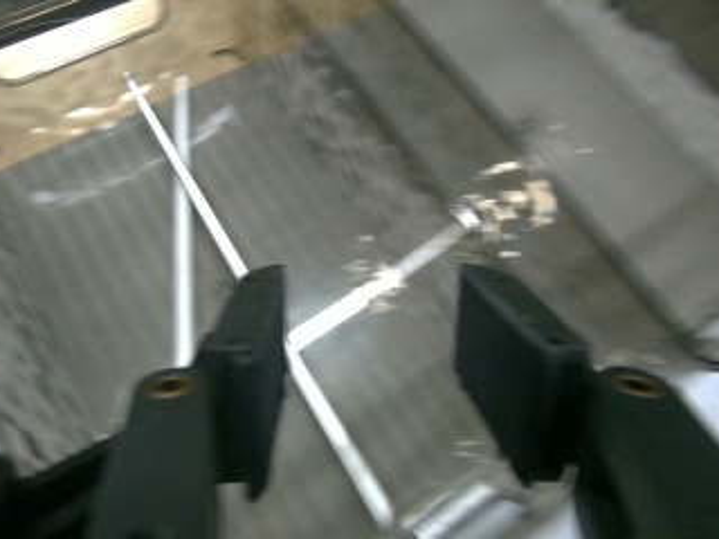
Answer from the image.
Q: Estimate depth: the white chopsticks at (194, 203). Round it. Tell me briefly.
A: 23 cm, roughly.
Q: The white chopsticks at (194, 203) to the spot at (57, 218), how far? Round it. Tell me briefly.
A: I get 6 cm.
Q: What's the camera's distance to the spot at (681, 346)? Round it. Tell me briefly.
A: Somewhere near 16 cm.
